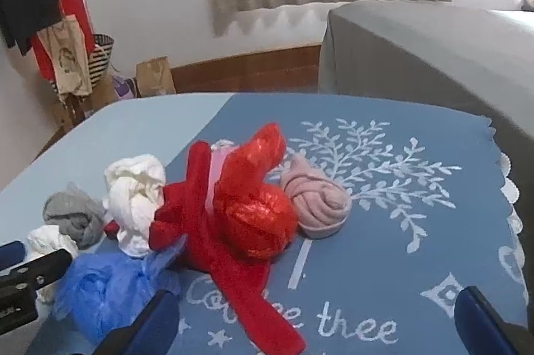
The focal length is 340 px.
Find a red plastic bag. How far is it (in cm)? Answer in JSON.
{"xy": [255, 216], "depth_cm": 18.8}
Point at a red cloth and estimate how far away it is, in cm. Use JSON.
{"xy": [239, 279], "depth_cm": 20.0}
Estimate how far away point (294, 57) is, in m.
2.064
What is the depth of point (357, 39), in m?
1.235
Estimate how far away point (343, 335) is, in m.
0.174
